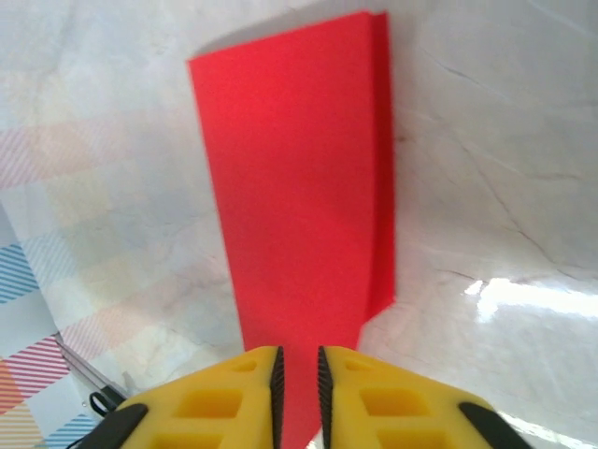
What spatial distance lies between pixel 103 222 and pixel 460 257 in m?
0.279

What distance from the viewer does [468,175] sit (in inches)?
4.09

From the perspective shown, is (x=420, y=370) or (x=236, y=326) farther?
(x=236, y=326)

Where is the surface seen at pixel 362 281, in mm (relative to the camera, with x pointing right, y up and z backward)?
(25, -20, -137)

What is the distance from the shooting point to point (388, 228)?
0.126 m

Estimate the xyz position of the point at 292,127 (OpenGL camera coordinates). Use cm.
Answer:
(-0.1, 3.6, -13.4)

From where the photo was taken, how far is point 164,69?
0.176 m

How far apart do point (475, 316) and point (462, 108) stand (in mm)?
65

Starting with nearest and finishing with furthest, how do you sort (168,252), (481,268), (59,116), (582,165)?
(582,165)
(481,268)
(168,252)
(59,116)

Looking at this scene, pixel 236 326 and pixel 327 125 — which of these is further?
pixel 236 326

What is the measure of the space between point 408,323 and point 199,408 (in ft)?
0.296

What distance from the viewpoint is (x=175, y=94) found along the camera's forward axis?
17.7 cm

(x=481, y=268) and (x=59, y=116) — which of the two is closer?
(x=481, y=268)

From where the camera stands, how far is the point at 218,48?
148 mm

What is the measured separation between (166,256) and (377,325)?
6.14 inches

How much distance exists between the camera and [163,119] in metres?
0.191

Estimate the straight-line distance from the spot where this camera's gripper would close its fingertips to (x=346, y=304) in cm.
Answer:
5.7

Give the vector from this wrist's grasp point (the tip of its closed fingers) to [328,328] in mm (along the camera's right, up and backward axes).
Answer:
(13, -10, -67)

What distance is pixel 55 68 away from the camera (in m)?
0.253

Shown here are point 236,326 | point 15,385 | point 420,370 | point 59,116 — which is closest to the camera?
point 420,370

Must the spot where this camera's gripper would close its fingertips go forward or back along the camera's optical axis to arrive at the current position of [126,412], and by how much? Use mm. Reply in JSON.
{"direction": "back", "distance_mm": 32}

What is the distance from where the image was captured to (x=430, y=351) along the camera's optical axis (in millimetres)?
134

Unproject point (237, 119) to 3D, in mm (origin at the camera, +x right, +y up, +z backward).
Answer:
(-23, 44, -151)

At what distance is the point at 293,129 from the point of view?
0.438 feet

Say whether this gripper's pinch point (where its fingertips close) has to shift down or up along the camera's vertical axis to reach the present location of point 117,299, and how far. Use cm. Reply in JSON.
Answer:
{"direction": "down", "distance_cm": 3.5}
